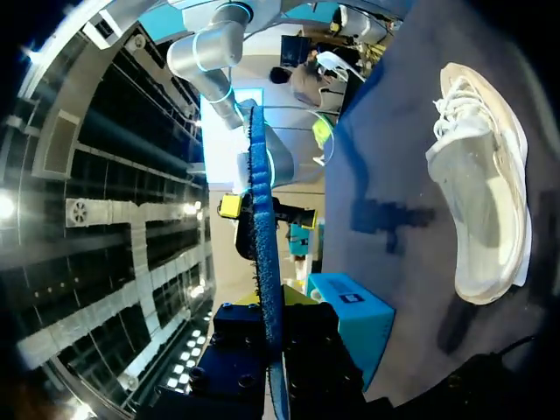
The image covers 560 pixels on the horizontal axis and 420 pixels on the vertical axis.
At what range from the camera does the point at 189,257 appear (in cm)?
591.3

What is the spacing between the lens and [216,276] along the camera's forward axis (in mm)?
2540

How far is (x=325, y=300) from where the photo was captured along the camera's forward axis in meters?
0.411

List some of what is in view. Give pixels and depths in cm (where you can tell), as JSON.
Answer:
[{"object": "shoe", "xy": [481, 192]}, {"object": "insole", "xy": [262, 262], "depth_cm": 6.9}]

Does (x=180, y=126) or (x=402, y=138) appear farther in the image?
(x=180, y=126)

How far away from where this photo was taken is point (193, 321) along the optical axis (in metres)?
5.670

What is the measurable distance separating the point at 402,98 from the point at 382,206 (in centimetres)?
27.5

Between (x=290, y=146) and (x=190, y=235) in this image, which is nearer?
(x=290, y=146)

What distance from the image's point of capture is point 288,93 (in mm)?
2059

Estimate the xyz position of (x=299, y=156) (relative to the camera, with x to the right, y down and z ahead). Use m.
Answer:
(0.259, -0.700, 2.137)

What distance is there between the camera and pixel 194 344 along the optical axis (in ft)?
15.700

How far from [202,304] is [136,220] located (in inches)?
177.90

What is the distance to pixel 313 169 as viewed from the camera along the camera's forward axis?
7.154 ft

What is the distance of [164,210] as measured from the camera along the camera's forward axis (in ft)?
15.511

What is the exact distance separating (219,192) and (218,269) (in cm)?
111.5

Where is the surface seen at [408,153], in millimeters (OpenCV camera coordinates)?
(271, -127, 301)

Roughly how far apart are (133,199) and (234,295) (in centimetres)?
344.4

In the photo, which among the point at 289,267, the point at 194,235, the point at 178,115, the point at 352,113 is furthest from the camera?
the point at 194,235
